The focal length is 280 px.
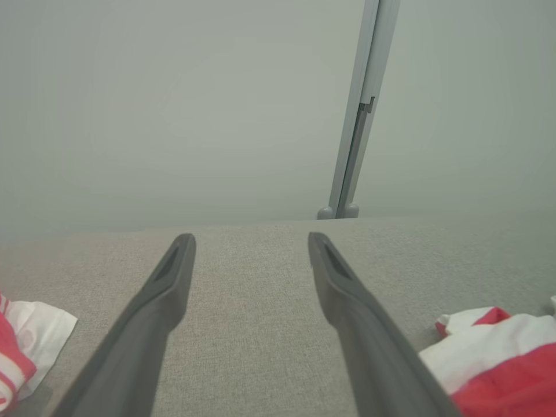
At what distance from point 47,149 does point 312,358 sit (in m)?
0.60

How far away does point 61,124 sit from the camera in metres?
0.50

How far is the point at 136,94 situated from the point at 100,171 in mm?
173

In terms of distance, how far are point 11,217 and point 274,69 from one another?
0.63m

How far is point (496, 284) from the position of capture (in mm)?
307

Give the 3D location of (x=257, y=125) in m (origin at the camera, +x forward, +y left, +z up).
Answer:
(0.604, 0.043, 0.174)

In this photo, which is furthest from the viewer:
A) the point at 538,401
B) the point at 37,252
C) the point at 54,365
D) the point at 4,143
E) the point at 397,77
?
the point at 397,77

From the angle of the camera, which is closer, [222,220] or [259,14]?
[259,14]

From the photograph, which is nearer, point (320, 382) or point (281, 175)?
point (320, 382)

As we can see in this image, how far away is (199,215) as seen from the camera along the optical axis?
665 millimetres

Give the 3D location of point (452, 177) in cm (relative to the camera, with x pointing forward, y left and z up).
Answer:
(79.8, -46.8, 8.3)

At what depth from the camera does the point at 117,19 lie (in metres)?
0.46

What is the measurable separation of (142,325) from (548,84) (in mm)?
1008

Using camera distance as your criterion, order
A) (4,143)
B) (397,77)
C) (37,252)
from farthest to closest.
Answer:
(397,77)
(4,143)
(37,252)

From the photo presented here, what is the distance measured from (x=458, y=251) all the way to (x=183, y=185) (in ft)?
1.69

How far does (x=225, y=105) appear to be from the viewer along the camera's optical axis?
56.8cm

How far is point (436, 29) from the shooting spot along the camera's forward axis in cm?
60.6

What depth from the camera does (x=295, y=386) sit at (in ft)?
0.63

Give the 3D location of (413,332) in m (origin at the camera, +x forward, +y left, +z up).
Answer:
(0.242, -0.114, -0.105)

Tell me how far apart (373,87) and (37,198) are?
74.9cm

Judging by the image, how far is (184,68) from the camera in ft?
1.71

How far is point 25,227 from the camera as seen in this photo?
1.853ft

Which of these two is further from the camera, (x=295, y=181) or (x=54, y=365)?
(x=295, y=181)
